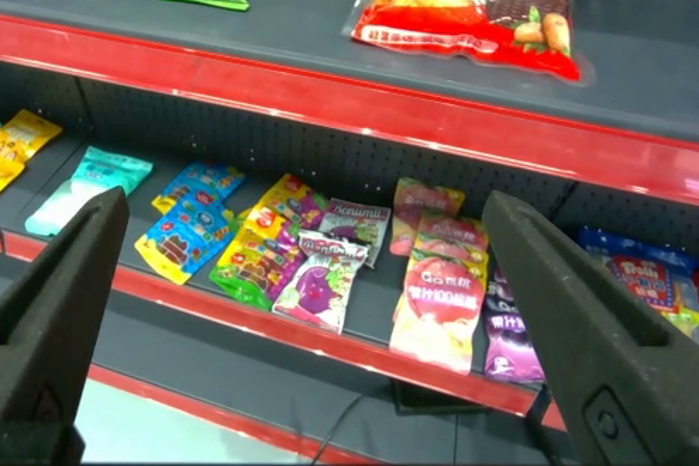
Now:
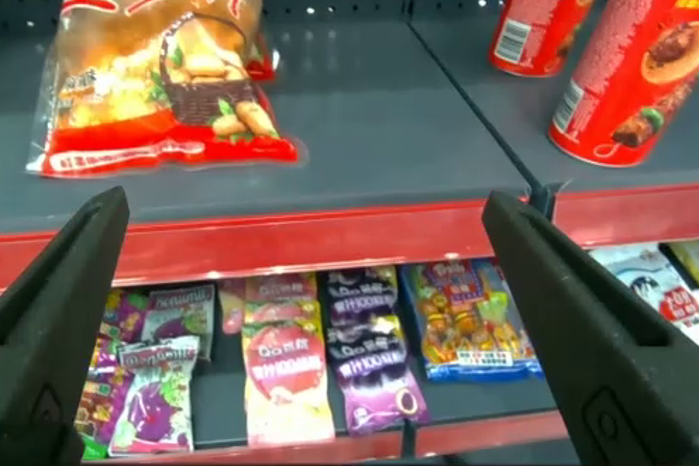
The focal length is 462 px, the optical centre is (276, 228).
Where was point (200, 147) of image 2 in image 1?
[493, 48]
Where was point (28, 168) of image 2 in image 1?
[344, 30]
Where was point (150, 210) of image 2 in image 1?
[443, 84]
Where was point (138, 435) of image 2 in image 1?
[300, 303]
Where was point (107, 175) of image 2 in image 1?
[405, 52]
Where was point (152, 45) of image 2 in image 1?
out of view
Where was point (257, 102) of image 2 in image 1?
[565, 16]
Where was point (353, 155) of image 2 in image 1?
[636, 90]
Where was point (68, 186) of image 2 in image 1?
[371, 53]
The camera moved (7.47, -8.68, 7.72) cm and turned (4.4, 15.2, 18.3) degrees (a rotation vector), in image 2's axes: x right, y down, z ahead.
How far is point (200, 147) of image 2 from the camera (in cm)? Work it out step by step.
Match in image 1: (493, 48)
Lens distortion: small
With the camera's turn undone = (493, 48) rotated by (-4.4, -15.2, -18.3) degrees = (301, 63)
Shift in x = 301 - 200 = 101 px
Pixels from centre = 301 - 276 = 25 px
Depth = (focal length * move right - pixels from centre * move ahead) / shift = (462 * 7.47 - 25 * 7.72) / 101 = (3451.14 - 193) / 101 = 3258.14 / 101 = 32.3 cm
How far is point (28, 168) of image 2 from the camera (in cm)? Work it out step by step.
Match in image 1: (344, 30)
Lens distortion: small
With the camera's turn undone = (344, 30) rotated by (-4.4, -15.2, -18.3) degrees = (163, 76)
Shift in x = 163 - 28 = 135 px
Pixels from centre = 163 - 276 = -113 px
Depth = (focal length * move right - pixels from centre * move ahead) / shift = (462 * 7.47 - (-113) * 7.72) / 135 = (3451.14 - (-872.36)) / 135 = 4323.5 / 135 = 32.0 cm
